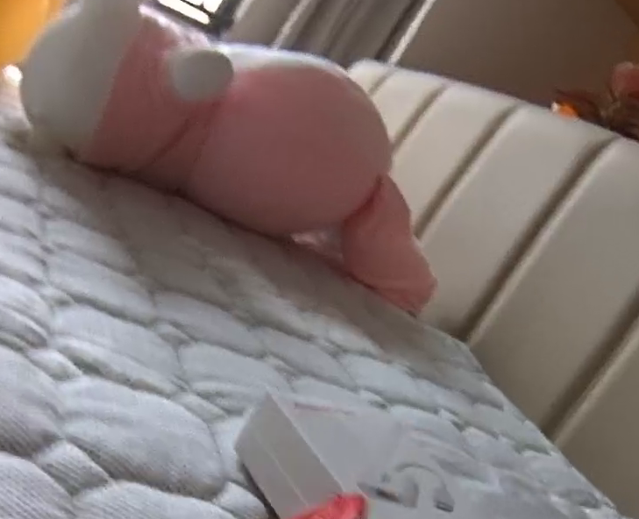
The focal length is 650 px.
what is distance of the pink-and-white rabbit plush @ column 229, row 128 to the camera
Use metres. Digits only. 0.622
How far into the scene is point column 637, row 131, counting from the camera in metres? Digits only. 1.084
